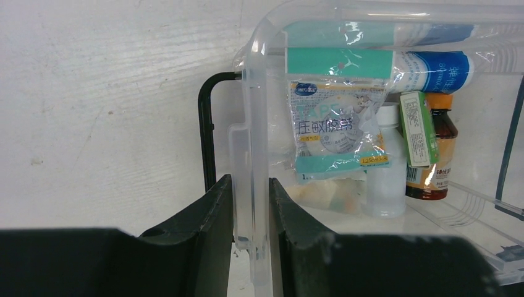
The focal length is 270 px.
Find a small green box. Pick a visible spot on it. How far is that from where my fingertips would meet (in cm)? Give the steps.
Where the fingertips would meet: pixel (251, 182), depth ≈ 14.9 cm
Small green box: pixel (415, 114), depth ≈ 20.5 cm
Forward = object depth - fingertip depth = 20.5 - 14.9 = 5.6 cm
Right of the fingertips ≈ 12.5 cm
Down from the fingertips ≈ -4.5 cm
Distance = √(forward² + right² + down²) = √(5.6² + 12.5² + (-4.5)²) = 14.4 cm
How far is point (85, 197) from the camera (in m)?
0.23
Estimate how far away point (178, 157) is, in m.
0.23
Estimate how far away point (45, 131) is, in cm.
20.8
